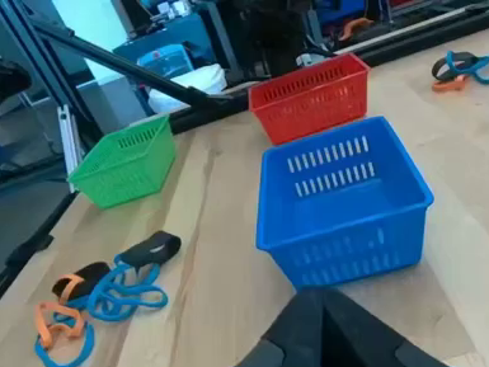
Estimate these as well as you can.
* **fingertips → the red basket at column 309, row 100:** 16.7 inches
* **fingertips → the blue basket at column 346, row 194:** 11.1 inches
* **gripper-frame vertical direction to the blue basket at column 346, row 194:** down
